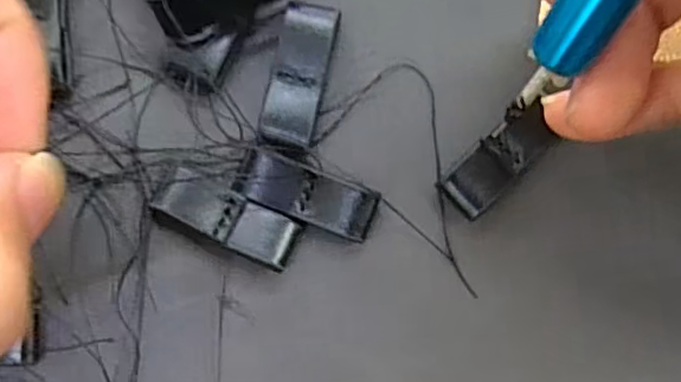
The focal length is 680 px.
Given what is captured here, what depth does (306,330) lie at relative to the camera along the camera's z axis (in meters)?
0.137

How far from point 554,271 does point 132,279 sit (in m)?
0.084

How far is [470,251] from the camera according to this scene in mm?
136

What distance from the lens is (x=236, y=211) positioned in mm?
135

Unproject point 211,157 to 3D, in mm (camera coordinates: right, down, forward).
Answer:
(-26, -6, 141)

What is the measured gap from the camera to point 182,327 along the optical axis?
0.134m

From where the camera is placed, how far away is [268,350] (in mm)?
136

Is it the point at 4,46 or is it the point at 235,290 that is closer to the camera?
the point at 4,46

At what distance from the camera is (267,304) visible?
138 millimetres

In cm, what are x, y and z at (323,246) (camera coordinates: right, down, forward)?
(-0.3, 1.2, 13.9)

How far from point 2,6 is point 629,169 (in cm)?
11.0

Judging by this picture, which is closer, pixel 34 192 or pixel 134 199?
pixel 34 192

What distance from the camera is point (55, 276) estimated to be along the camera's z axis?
0.439 feet

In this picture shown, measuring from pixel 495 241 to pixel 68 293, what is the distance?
86 mm

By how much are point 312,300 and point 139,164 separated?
44mm

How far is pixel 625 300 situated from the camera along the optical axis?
5.22 inches

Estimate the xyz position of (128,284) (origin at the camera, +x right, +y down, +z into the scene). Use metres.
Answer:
(-0.042, 0.019, 0.132)

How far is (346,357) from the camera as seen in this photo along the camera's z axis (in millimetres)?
136

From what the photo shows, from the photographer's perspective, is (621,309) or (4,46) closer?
(4,46)

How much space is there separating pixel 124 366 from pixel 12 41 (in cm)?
6.4

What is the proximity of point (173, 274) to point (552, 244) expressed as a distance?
0.251 feet
